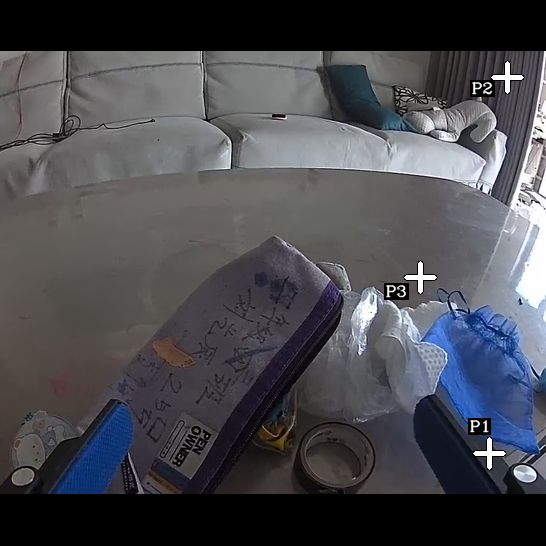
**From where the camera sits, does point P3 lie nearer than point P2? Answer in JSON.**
{"answer": true}

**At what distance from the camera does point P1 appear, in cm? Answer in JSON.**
{"answer_cm": 6.8}

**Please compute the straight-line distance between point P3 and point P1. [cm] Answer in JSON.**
{"answer_cm": 35.2}

